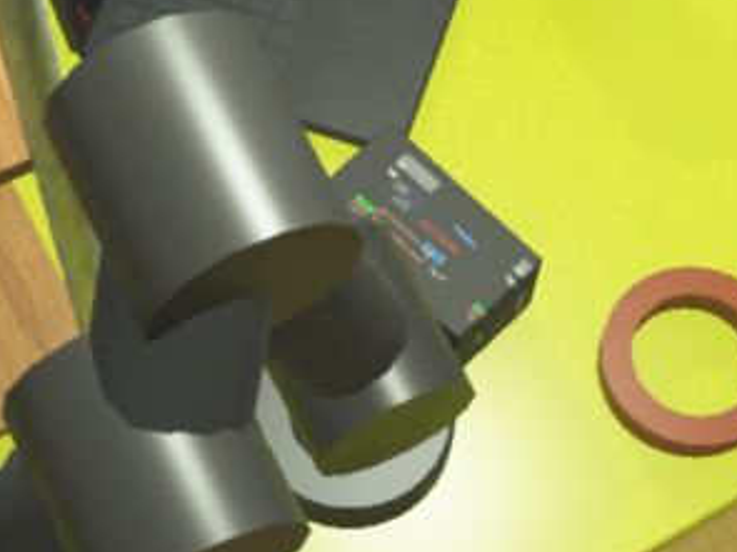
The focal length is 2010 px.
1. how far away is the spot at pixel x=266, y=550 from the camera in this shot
79.7 centimetres
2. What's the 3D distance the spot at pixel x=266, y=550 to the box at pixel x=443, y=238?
37.1 centimetres
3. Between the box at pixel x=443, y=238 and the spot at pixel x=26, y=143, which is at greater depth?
the box at pixel x=443, y=238
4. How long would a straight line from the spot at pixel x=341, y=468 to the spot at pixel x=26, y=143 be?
26.2 centimetres
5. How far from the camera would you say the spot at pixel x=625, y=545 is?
114.1 centimetres
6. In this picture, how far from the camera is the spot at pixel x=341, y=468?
103.4 centimetres
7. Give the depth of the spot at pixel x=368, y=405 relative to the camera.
98.3 centimetres
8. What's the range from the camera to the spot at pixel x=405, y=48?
124.8 centimetres
